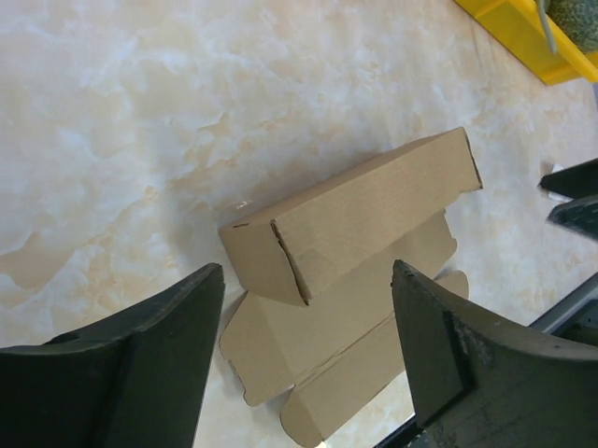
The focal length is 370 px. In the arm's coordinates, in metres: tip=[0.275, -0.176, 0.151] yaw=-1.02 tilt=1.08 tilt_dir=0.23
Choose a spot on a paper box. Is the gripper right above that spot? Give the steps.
Paper box: pixel (293, 247)
Going straight down, the gripper lands at: (214, 271)
Error right in the picture ≈ 0.013 m
Error up in the picture ≈ 0.012 m
Picture right, in the arm's axes = (cos(yaw), sin(yaw)) = (cos(-1.02), sin(-1.02)) = (0.523, -0.852)
Picture up, in the arm's axes = (-sin(yaw), cos(yaw)) = (0.852, 0.523)
Move = error right × picture right + error up × picture up = 0.013 × (0.523, -0.852) + 0.012 × (0.852, 0.523) = (0.017, -0.005) m
New position = tip + move = (0.275, -0.176) + (0.017, -0.005) = (0.292, -0.181) m
Length of the move = √(0.017² + (-0.005)²) = 0.018 m
Lined up (within 0.02 m)? 0.018 < 0.02, so yes
